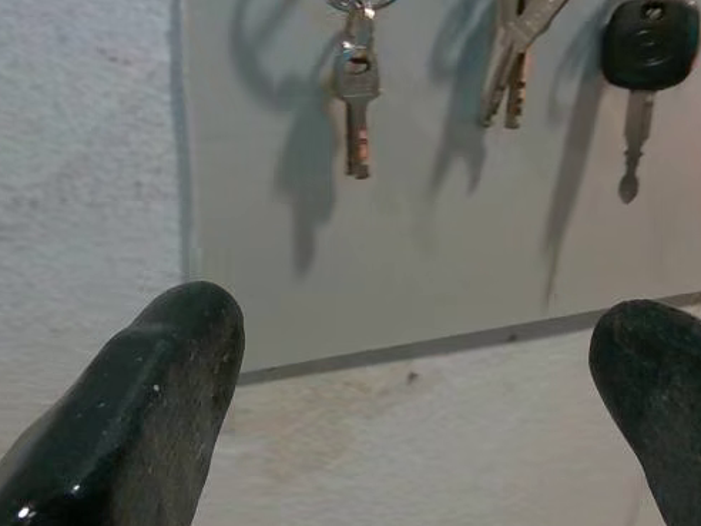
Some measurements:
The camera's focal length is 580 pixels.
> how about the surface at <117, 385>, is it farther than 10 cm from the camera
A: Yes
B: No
B
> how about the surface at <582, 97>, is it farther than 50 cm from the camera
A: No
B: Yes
A
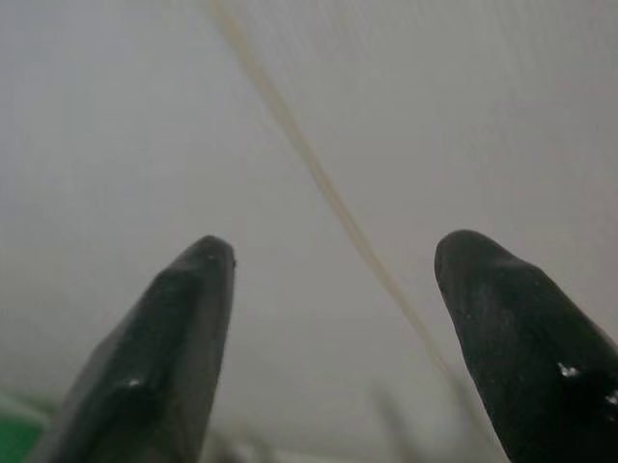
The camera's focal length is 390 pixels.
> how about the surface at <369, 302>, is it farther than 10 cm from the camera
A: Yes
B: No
A
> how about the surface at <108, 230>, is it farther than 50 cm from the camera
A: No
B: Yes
A
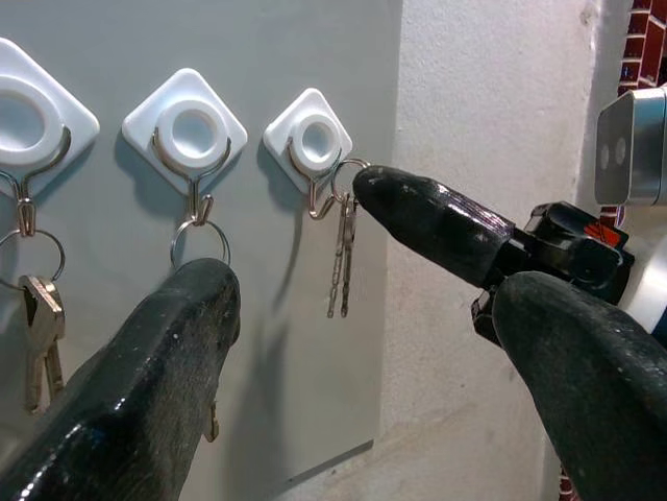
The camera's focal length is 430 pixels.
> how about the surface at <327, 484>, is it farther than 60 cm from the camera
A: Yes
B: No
B
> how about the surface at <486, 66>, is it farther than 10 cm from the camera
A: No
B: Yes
B
